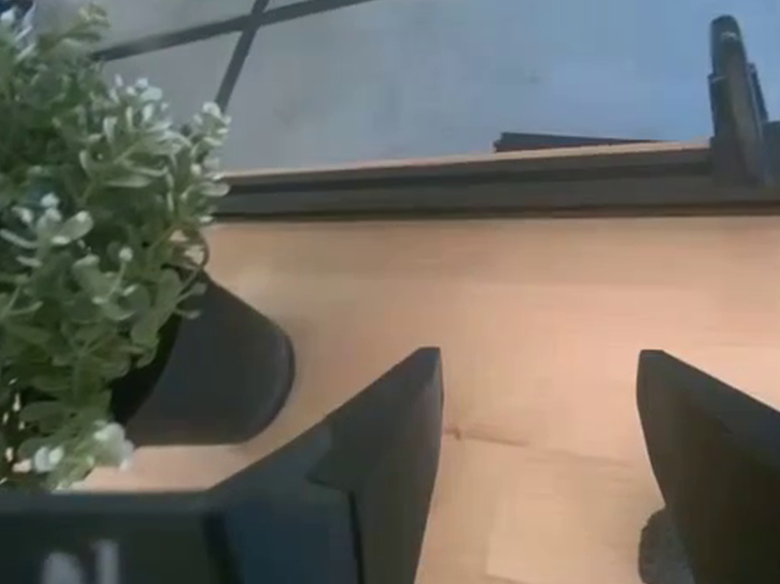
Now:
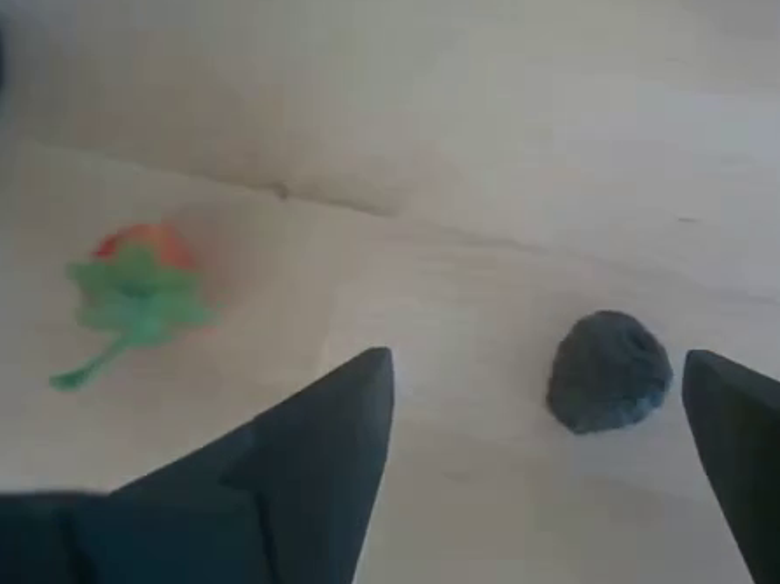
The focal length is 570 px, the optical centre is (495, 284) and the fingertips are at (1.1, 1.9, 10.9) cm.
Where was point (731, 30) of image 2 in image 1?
[736, 304]
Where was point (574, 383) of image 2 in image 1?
[652, 560]
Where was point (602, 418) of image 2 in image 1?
[676, 583]
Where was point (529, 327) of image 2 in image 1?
[620, 520]
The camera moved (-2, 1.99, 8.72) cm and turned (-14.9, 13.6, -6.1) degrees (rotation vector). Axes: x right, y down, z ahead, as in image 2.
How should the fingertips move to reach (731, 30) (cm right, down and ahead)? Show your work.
Same point in image 1: (736, 304)
Lens distortion: small
Corrected for the turn = (736, 304) rotated by (14.9, -13.6, 6.1) degrees = (596, 175)
Shift in y = 175 - 30 = 145 px
Pixels from centre = 175 - 284 = -109 px
Depth = (focal length * move down - pixels from centre * move ahead) / shift = (570 * 1.99 - (-109) * 8.72) / 145 = (1134.3 - (-950.48)) / 145 = 2084.78 / 145 = 14.4 cm
Right of the camera = (x - centre x) * depth / focal length = (731 - 495) * 14.4 / 570 = 6.0 cm
Down from the camera = (y - centre y) * depth / focal length = (30 - 284) * 14.4 / 570 = -6.4 cm
From the fingertips = (right, down, depth) - fingertips = (6.0, -6.4, 14.4) - (1.1, 1.9, 10.9) = (4.9, -8.3, 3.5) cm
Would closing now pinch that exact spot? no
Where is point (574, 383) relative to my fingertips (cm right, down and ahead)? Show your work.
Same point in image 1: (652, 560)
Lens distortion: small
Corrected for the turn = (652, 560) rotated by (14.9, -13.6, 6.1) degrees = (486, 395)
Shift in x = 486 - 574 = -88 px
Pixels from centre = 486 - 495 = -9 px
Depth = (focal length * move right - pixels from centre * move ahead) / shift = (570 * (-2) - (-9) * 8.72) / (-88) = (-1140 - (-78.48)) / (-88) = -1061.52 / (-88) = 12.1 cm
Right of the camera = (x - centre x) * depth / focal length = (574 - 495) * 12.1 / 570 = 1.7 cm
Down from the camera = (y - centre y) * depth / focal length = (383 - 284) * 12.1 / 570 = 2.1 cm
From the fingertips = (right, down, depth) - fingertips = (1.7, 2.1, 12.1) - (1.1, 1.9, 10.9) = (0.6, 0.2, 1.2) cm
Would closing now pinch that exact spot? maybe
